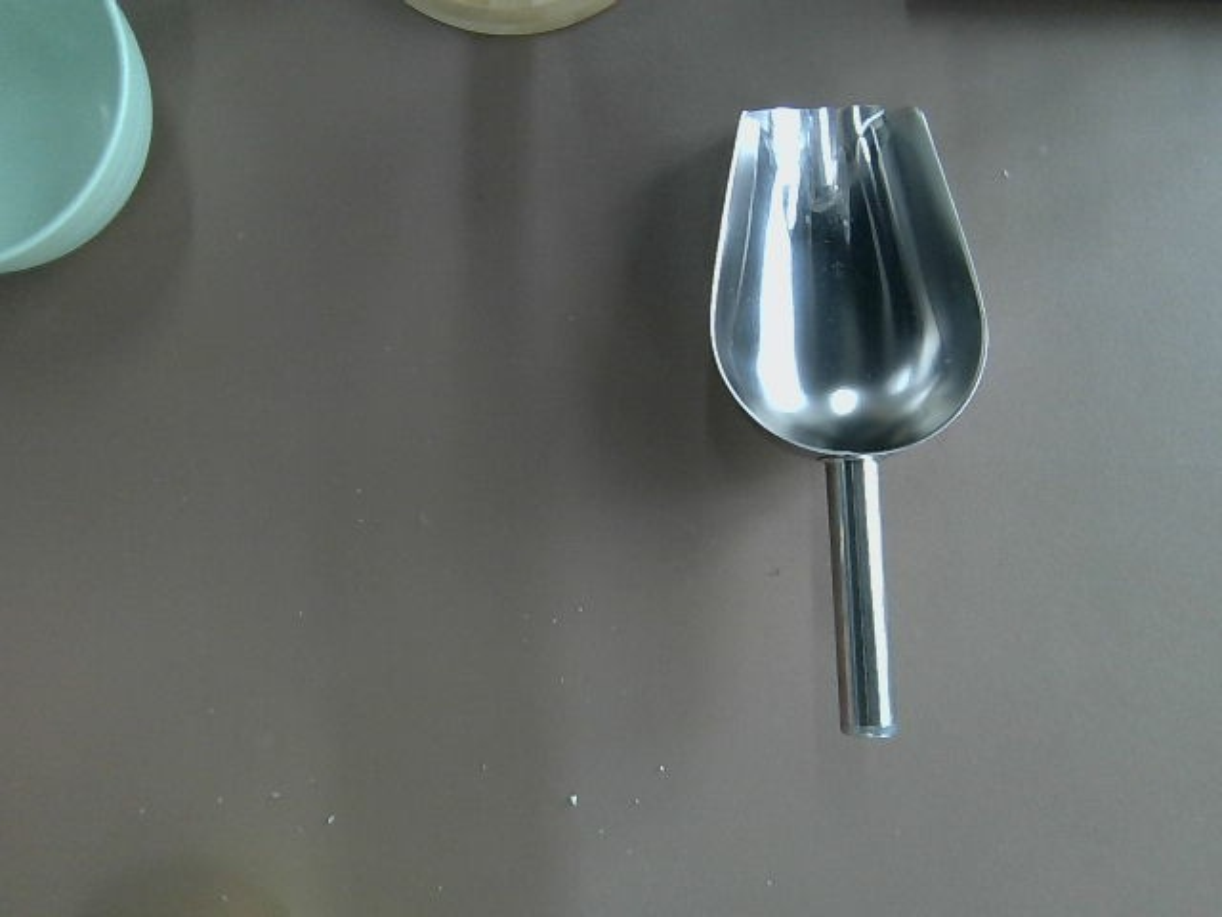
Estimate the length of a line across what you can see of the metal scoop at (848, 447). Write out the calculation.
Real size ≈ 23.1 cm
Edges: (848, 107), (848, 732)
Apparent size = 732 - 107 = 625 px
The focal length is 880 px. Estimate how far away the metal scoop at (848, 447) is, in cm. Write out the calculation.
Depth = focal length · real size / apparent size = 880 · 23.1 / 625 = 32.5 cm
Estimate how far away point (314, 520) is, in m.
0.356
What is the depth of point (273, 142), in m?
0.361
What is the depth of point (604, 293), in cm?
35.6
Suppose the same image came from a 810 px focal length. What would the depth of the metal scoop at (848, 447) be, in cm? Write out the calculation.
Depth = focal length · real size / apparent size = 810 · 23.1 / 625 = 29.9 cm
